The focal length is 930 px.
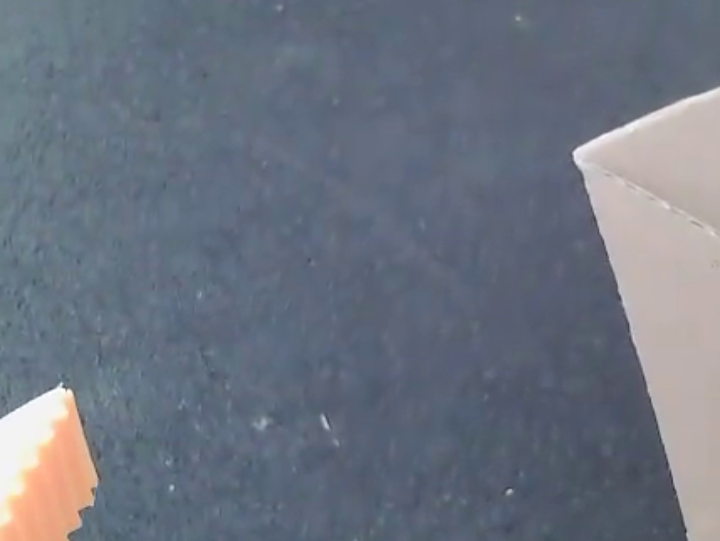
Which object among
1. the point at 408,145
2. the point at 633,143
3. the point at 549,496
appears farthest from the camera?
the point at 408,145

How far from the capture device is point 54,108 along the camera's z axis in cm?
32.6

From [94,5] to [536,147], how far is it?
7.23 inches

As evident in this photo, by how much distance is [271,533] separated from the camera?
27.3 centimetres

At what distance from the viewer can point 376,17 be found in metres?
0.35

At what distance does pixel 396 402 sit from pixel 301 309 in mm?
43

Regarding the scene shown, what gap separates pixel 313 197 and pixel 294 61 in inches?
2.25

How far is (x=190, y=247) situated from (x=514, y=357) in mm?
113

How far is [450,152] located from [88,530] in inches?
7.09

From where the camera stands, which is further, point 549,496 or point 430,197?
point 430,197

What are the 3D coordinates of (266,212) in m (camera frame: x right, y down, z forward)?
(-0.032, -0.020, 0.313)

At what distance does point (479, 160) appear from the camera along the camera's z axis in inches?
12.74

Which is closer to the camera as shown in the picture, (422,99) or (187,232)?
(187,232)

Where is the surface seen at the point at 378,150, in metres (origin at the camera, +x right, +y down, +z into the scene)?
(0.006, -0.042, 0.324)

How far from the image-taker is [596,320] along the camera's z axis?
0.30 m

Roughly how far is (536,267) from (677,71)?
10.8cm

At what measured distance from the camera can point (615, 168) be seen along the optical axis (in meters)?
0.16

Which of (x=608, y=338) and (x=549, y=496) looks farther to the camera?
(x=608, y=338)

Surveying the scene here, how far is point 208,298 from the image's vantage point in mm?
301

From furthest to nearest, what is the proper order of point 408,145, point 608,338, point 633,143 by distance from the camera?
point 408,145
point 608,338
point 633,143

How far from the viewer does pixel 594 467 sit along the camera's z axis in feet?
0.93

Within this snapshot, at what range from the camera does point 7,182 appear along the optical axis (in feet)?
1.03

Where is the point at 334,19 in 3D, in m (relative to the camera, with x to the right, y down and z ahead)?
(-0.011, -0.096, 0.345)
